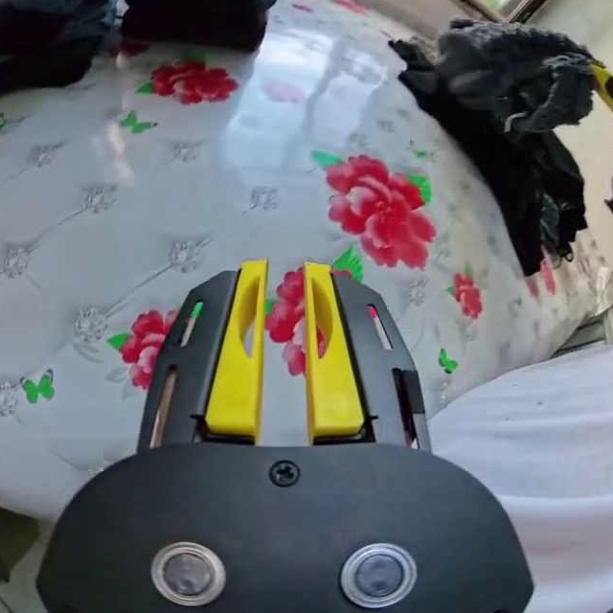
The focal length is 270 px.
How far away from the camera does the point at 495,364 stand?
0.477m

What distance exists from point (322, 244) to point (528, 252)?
0.685m

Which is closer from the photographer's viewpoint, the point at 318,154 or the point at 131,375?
the point at 131,375

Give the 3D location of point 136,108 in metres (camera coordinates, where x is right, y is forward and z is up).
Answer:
(-0.285, 0.312, 0.319)

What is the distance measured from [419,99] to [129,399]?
105.3 centimetres

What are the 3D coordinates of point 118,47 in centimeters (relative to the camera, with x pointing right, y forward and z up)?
(-41.9, 31.6, 55.4)

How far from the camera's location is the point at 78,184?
0.260m

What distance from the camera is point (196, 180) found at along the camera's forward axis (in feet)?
1.080

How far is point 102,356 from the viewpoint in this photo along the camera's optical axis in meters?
0.247

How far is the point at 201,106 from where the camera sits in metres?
0.360

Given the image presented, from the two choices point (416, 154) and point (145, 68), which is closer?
point (145, 68)

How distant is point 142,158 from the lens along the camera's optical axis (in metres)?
0.303

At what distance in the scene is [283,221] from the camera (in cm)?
36.3

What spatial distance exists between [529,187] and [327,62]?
702 millimetres

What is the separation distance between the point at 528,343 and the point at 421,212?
0.448 m

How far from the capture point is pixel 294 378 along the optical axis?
320 millimetres

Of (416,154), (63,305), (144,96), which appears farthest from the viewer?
(416,154)

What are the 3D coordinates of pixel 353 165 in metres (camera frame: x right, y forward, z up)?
(0.090, 0.445, 0.255)

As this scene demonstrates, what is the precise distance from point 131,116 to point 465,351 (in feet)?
2.317

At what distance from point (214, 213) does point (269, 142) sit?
17.3 centimetres

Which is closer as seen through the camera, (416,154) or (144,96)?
(144,96)

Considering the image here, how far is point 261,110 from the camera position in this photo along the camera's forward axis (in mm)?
404

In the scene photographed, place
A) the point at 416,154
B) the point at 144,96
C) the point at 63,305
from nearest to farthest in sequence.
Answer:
the point at 63,305
the point at 144,96
the point at 416,154
